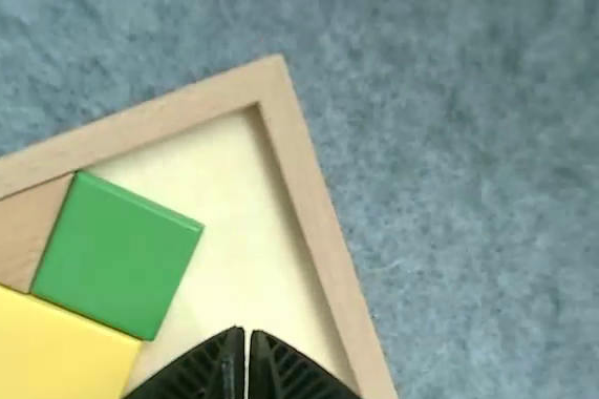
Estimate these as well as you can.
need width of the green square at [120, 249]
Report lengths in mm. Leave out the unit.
35
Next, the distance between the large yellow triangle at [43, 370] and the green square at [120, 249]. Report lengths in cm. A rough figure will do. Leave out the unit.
4
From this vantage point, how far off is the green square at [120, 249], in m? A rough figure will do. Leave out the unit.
0.12
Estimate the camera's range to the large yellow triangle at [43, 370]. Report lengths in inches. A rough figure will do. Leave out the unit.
5
